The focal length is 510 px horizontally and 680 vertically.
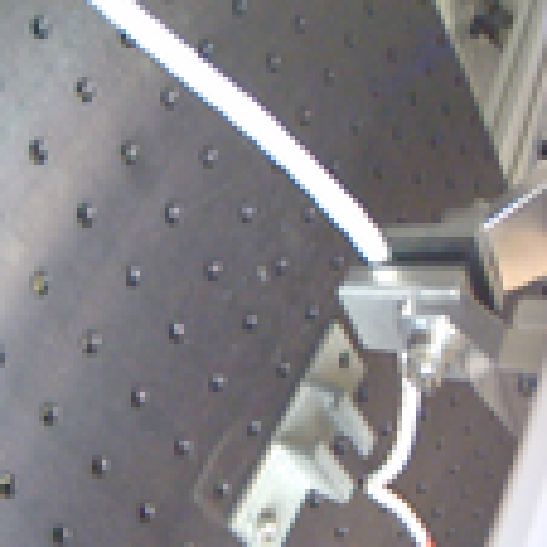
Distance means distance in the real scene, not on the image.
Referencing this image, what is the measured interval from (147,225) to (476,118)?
250mm

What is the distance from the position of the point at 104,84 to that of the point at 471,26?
545mm

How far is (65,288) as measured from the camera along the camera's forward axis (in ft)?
0.560

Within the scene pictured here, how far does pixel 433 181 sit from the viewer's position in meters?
0.300

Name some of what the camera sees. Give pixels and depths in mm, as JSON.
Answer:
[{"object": "metal frame rail", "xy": [520, 75], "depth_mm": 433}]

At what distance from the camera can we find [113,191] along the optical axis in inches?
7.17

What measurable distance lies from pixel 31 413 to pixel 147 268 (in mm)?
60

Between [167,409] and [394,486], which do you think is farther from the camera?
[394,486]

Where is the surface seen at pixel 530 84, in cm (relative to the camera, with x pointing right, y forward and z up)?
(24.5, 43.4, 13.5)

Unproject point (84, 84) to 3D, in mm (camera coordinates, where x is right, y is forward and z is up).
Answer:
(-71, 177, 54)

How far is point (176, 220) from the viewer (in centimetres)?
19.9

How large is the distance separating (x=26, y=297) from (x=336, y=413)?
13.0cm

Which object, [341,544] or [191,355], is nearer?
[191,355]

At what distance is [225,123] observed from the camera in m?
0.212

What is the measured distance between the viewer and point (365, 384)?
0.262m

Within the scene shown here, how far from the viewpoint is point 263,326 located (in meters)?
0.223

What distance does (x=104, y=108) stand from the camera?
179 millimetres

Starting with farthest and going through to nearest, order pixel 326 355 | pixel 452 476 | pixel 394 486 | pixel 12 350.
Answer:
pixel 452 476, pixel 394 486, pixel 326 355, pixel 12 350
